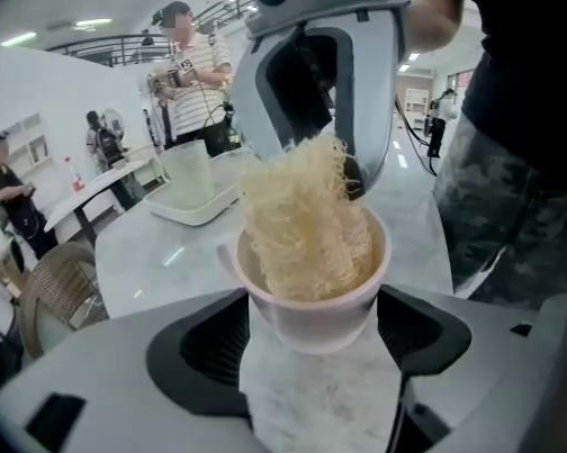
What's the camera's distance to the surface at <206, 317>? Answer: 46 mm or so.
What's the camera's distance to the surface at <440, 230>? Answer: 171 mm or so.
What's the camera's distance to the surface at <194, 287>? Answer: 185 mm or so.
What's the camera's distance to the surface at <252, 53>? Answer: 90 mm or so.
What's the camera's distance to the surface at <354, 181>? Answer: 69 mm or so.
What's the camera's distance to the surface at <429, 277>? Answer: 134 mm or so.
